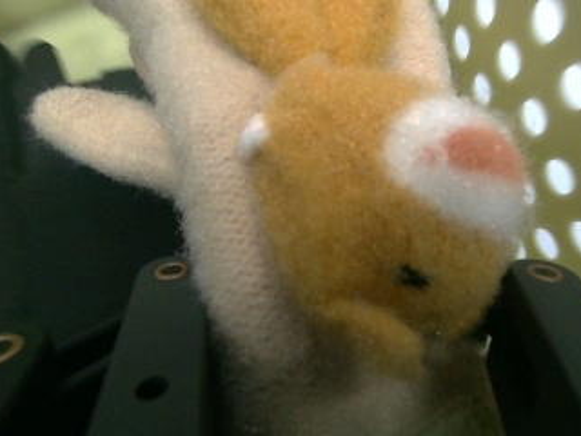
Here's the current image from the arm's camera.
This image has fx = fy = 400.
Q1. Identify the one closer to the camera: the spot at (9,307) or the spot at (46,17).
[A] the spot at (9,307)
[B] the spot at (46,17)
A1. A

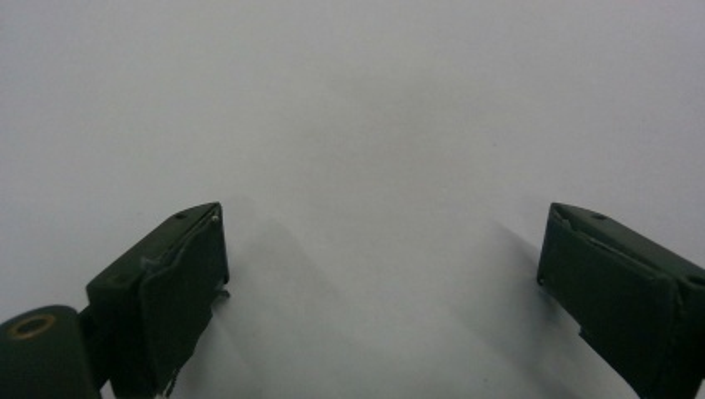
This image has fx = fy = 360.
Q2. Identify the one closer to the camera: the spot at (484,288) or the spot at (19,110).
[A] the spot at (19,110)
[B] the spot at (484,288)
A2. B

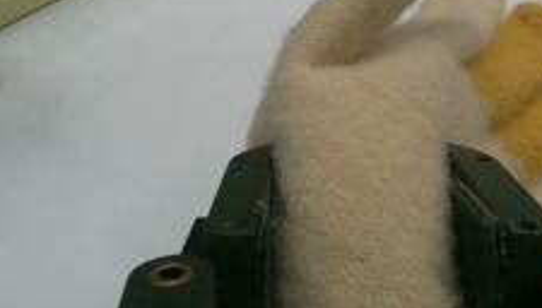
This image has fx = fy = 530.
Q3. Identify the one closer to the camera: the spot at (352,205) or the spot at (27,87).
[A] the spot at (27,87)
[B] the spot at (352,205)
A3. B

